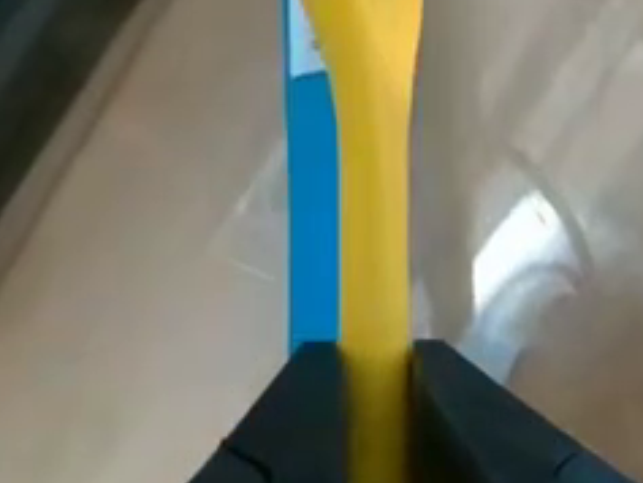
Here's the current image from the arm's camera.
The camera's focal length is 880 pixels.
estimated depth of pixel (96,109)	0.168 m.
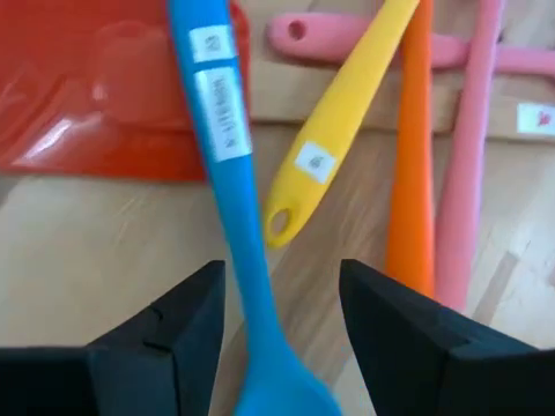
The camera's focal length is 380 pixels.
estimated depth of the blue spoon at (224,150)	0.111 m.
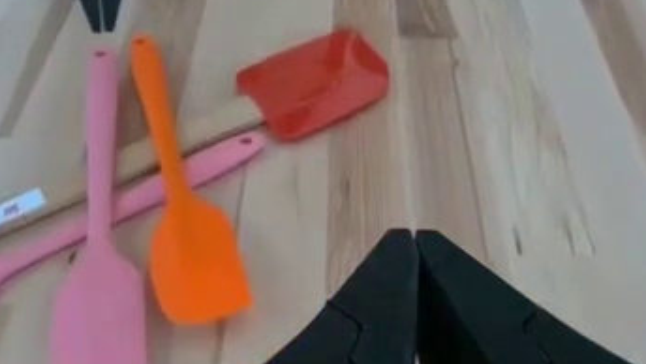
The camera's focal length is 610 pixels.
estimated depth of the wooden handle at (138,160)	0.324 m.
